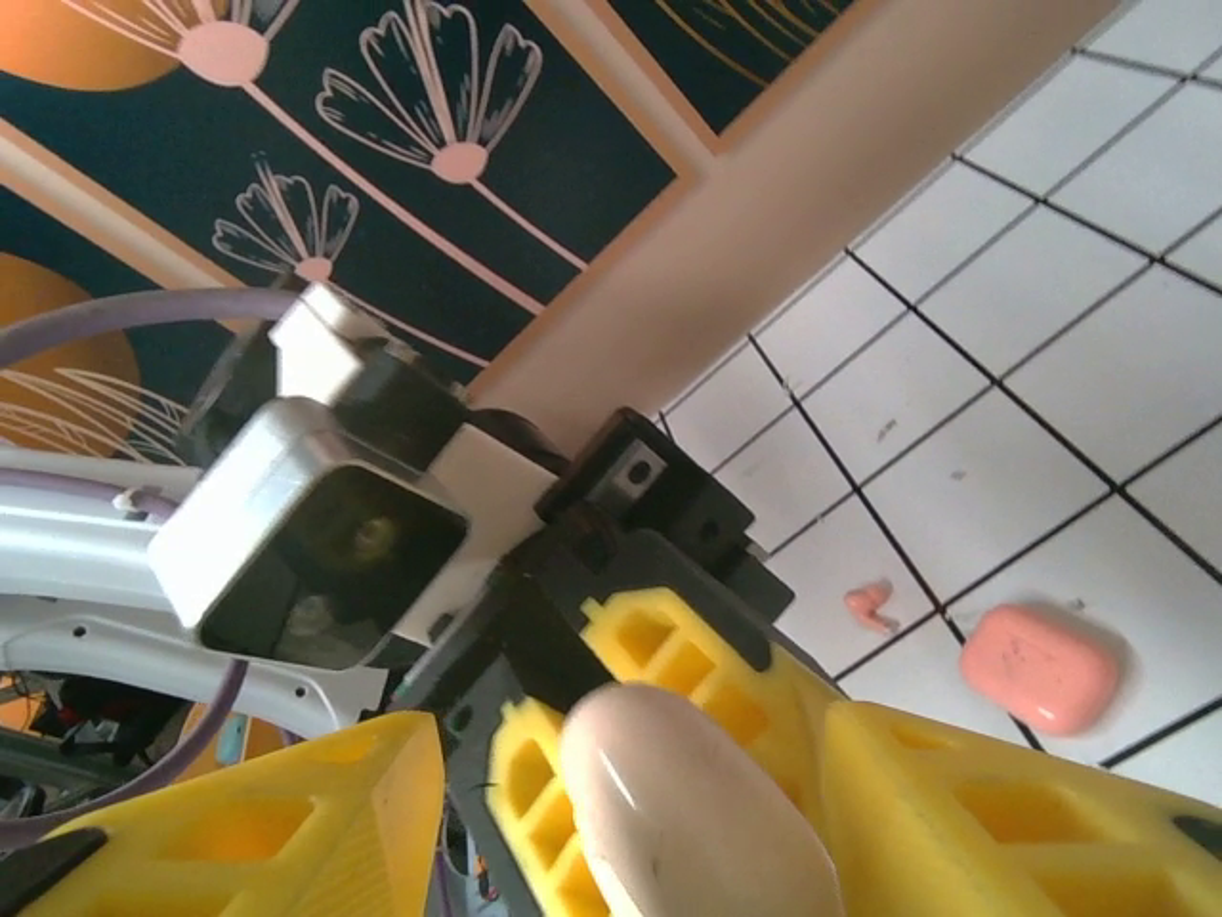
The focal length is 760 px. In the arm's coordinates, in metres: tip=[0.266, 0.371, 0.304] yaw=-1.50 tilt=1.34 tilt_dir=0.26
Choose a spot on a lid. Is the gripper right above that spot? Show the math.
Lid: at (697, 803)
Going straight down, the gripper lands at: (627, 745)
Offset right in the picture ≈ 0.012 m
Offset up in the picture ≈ -0.012 m
Picture right, in the arm's axes = (cos(yaw), sin(yaw)) = (cos(-1.50), sin(-1.50)) = (0.071, -0.997)
Picture up, in the arm's axes = (-sin(yaw), cos(yaw)) = (0.997, 0.071)
Move = offset right × picture right + offset up × picture up = 0.012 × (0.071, -0.997) + (-0.012) × (0.997, 0.071) = (-0.011, -0.013) m
Target = tip + move = (0.266, 0.371) + (-0.011, -0.013) = (0.255, 0.358) m
Distance to move = √((-0.011)² + (-0.013)²) = 0.017 m
Lined up (within 0.02 m)? 0.017 < 0.02, so yes
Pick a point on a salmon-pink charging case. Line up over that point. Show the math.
Salmon-pink charging case: at (1037, 667)
Going straight down, the gripper lands at: (627, 745)
Offset right in the picture ≈ 0.009 m
Offset up in the picture ≈ 0.132 m
Picture right, in the arm's axes = (cos(yaw), sin(yaw)) = (cos(-1.50), sin(-1.50)) = (0.071, -0.997)
Picture up, in the arm's axes = (-sin(yaw), cos(yaw)) = (0.997, 0.071)
Move = offset right × picture right + offset up × picture up = 0.009 × (0.071, -0.997) + 0.132 × (0.997, 0.071) = (0.132, 0.000) m
Target = tip + move = (0.266, 0.371) + (0.132, 0.000) = (0.398, 0.371) m
Distance to move = √(0.132² + 0.000²) = 0.132 m
Lined up to begin with (within 0.02 m)? 0.132 ≥ 0.02, so no
